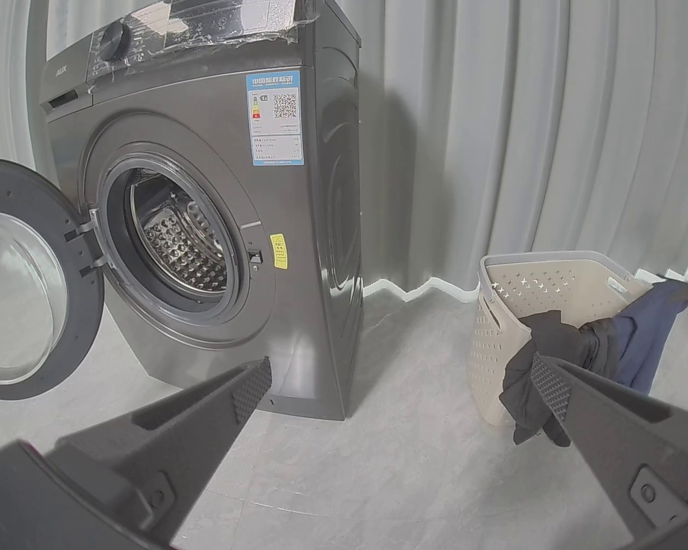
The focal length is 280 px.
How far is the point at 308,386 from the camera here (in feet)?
1.904

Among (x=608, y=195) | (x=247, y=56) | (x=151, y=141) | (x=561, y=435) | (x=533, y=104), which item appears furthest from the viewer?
(x=608, y=195)

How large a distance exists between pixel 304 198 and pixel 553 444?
76.8cm

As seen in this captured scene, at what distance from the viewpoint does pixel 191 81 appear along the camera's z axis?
0.280 m

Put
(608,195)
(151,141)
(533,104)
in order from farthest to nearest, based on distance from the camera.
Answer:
(608,195), (533,104), (151,141)

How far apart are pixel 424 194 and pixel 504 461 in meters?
0.783

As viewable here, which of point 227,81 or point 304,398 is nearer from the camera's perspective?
point 227,81

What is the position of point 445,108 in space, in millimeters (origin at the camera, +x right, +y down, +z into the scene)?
(306, -517, 722)

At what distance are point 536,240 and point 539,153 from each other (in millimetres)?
380

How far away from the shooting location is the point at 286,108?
28.3cm

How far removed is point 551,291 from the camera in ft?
2.043

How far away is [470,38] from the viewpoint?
57.2cm

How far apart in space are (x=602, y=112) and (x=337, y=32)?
0.905 m

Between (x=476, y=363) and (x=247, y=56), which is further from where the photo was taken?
(x=476, y=363)

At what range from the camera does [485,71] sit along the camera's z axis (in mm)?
596

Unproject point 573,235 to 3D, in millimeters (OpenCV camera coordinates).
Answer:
(864, -117, 824)

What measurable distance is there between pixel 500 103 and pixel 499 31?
21.8 centimetres

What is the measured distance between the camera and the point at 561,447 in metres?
0.497

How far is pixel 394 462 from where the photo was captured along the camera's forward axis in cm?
57.5

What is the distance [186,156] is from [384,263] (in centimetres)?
81.9

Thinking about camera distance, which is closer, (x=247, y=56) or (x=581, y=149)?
(x=247, y=56)

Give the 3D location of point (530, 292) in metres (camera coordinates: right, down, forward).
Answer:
(0.481, 0.063, 0.629)

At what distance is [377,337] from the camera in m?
0.904
